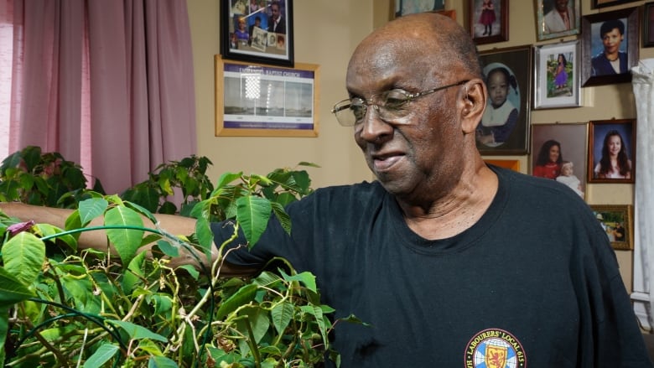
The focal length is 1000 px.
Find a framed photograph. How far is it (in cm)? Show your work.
Location: (506, 101)
Opposite edges: (501, 154), (511, 47)
Size in pixels = sqrt((511 - 501)^2 + (154 - 47)^2) = 107 px
True size: about 30.4 cm
Depth = focal length * true size / size in pixels = 1000 * 30.4 / 107 = 284.1 cm
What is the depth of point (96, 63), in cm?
240.2
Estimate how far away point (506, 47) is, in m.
2.820
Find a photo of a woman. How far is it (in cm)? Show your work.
Location: (560, 153)
Opposite edges: (546, 124), (582, 197)
Size in pixels = sqrt((582 - 546)^2 + (197 - 124)^2) = 81 px
True size: about 22.1 cm
Depth = focal length * true size / size in pixels = 1000 * 22.1 / 81 = 272.8 cm
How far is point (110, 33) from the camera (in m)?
2.417
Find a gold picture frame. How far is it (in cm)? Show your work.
Location: (266, 100)
Opposite edges: (215, 96), (317, 102)
Size in pixels = sqrt((317 - 215)^2 + (102 - 96)^2) = 102 px
True size: about 29.3 cm
Depth = focal length * true size / size in pixels = 1000 * 29.3 / 102 = 287.3 cm
